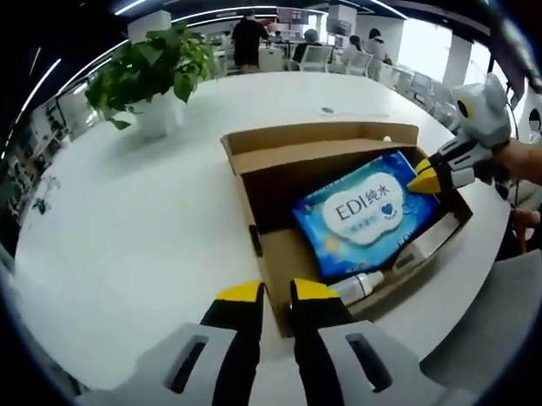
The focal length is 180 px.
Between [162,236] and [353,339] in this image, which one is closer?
[353,339]

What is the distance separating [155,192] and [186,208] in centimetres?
8.9

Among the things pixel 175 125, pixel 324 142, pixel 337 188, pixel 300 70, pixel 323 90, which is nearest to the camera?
pixel 337 188

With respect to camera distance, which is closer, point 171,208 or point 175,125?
point 171,208

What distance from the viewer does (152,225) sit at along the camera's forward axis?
25.1 cm

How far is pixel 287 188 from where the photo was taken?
21.3 cm

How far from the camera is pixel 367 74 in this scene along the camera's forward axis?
245.9 centimetres

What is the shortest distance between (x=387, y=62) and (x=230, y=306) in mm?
5066

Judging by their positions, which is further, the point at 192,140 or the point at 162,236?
the point at 192,140

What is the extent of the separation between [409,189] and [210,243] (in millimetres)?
272

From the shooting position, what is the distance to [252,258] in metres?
0.221

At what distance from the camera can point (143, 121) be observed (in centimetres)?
36.8

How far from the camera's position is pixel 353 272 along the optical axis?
0.175m

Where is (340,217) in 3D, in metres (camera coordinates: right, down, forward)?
(0.078, 0.016, 0.197)

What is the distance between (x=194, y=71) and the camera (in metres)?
0.336

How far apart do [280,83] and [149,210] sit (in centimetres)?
69.9

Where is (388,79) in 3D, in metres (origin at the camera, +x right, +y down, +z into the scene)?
(2.676, -2.844, 2.837)

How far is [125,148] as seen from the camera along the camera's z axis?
40.8cm

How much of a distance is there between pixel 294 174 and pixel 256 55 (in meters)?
2.796

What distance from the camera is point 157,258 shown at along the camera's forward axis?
0.712 ft

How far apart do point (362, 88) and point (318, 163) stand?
0.815 m

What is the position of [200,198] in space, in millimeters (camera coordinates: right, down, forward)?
(-115, -7, 284)

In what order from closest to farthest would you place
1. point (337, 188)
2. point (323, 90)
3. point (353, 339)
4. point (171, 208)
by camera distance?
point (353, 339), point (337, 188), point (171, 208), point (323, 90)
